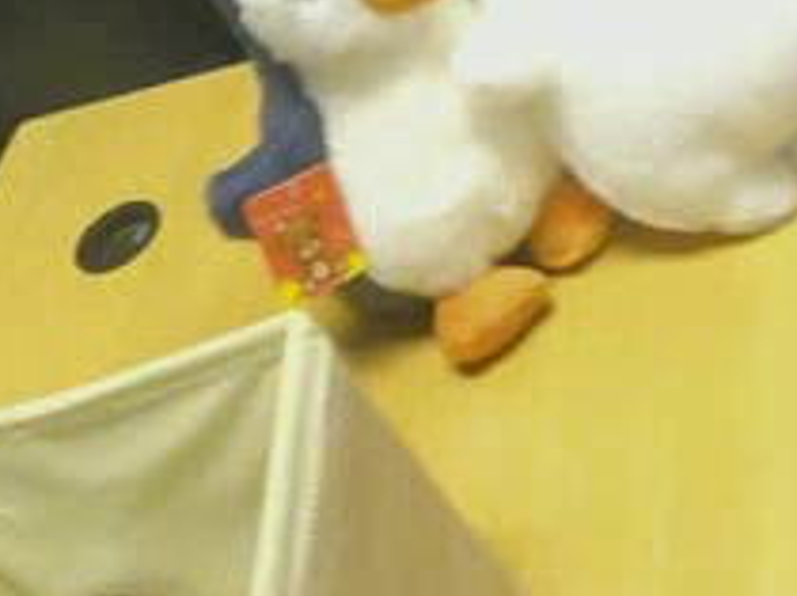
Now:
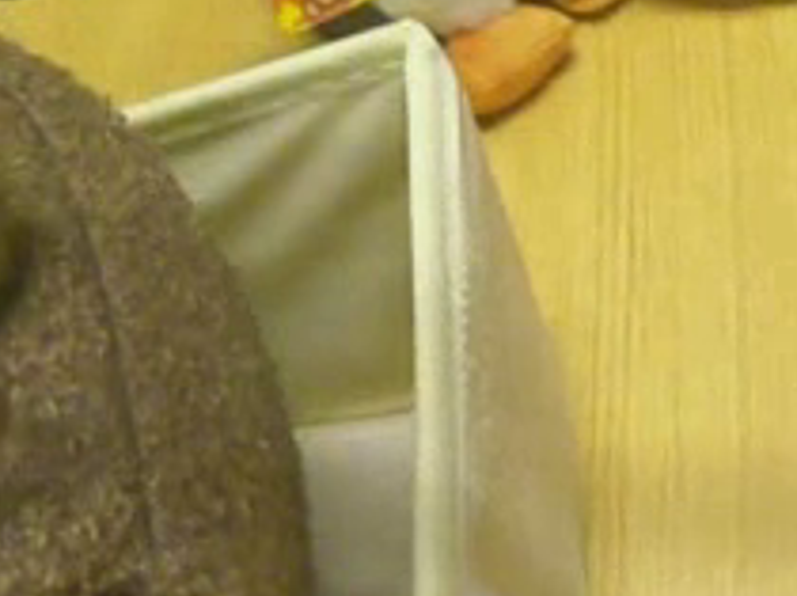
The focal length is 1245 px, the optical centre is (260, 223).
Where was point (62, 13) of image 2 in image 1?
[142, 285]
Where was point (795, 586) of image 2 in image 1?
out of view
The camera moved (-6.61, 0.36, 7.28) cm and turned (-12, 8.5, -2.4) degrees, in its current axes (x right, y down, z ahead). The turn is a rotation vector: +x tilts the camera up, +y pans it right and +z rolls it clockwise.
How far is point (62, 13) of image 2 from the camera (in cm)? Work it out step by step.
In image 1: (142, 285)
Lens distortion: too large to triangulate
Depth by eye ≈ 55.9 cm
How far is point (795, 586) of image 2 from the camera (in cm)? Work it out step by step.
In image 1: out of view, so can't triangulate
Depth by eye ≈ 30.0 cm
